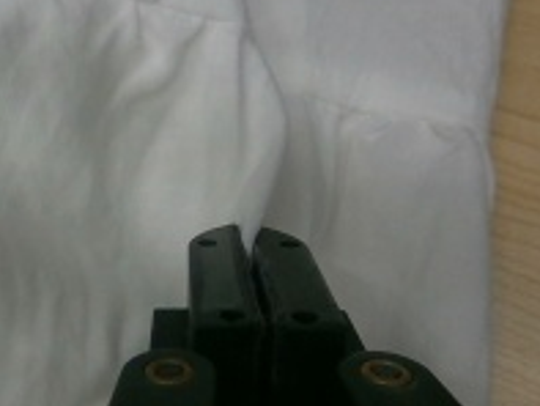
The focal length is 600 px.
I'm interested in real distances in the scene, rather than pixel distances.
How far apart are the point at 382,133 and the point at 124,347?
70mm

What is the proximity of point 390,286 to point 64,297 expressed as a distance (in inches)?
2.40

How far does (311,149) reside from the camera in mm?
132

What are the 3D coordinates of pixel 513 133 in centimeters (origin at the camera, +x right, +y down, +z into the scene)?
(5.7, -1.6, 15.3)

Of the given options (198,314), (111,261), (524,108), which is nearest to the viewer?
(198,314)

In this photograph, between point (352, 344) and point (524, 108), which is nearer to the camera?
point (352, 344)

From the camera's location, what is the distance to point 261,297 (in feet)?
0.296

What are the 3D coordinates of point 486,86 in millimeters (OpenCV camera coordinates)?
(47, -25, 142)

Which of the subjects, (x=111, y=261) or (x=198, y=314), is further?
(x=111, y=261)

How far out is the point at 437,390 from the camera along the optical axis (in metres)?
0.070

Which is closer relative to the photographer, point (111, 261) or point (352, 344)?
point (352, 344)

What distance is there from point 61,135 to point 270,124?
47mm

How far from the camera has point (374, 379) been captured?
2.78 inches

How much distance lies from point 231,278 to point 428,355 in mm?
39

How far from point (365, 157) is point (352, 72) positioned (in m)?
0.026

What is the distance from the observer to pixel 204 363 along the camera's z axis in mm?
70

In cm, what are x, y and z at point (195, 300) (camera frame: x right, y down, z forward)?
(-1.0, 1.4, 8.2)

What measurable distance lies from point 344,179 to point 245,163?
0.021m

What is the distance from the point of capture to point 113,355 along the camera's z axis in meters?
0.105

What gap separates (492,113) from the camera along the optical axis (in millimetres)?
147

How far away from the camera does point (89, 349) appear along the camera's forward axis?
10.5 centimetres

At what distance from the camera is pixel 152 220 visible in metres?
0.121

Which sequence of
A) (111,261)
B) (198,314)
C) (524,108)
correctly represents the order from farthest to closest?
(524,108), (111,261), (198,314)
